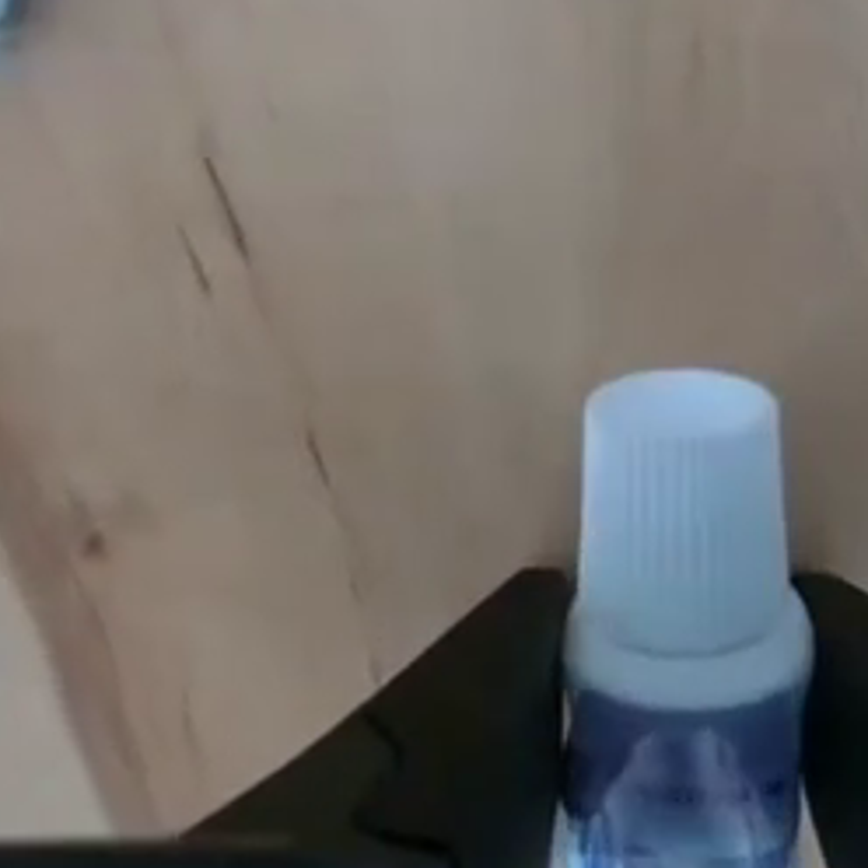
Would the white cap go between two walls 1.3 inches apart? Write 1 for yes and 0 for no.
1

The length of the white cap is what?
I'd say 0.9 inches.

